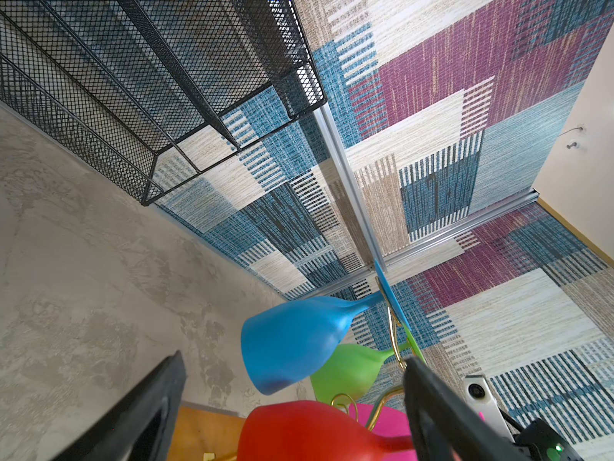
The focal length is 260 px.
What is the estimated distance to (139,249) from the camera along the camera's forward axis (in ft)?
1.404

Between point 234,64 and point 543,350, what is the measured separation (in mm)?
1008

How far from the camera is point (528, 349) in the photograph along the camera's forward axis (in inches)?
30.18

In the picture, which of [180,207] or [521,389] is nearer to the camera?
[180,207]

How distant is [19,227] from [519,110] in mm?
939

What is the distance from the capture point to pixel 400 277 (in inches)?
39.27

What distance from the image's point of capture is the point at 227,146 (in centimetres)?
50.8

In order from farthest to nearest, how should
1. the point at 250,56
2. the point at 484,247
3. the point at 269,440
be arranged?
the point at 484,247
the point at 250,56
the point at 269,440

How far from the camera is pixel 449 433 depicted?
0.076 m

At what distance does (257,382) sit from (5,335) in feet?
0.810

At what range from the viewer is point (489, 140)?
682mm

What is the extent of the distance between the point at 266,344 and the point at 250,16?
395 millimetres

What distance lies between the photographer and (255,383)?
0.269 m

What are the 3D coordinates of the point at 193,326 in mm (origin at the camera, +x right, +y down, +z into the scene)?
(-213, 167, 473)

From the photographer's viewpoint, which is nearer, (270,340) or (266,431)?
(266,431)

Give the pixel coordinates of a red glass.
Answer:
[309, 431]

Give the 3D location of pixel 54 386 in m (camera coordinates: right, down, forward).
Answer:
(-0.260, 0.150, 0.254)

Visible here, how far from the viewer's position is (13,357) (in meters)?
0.234
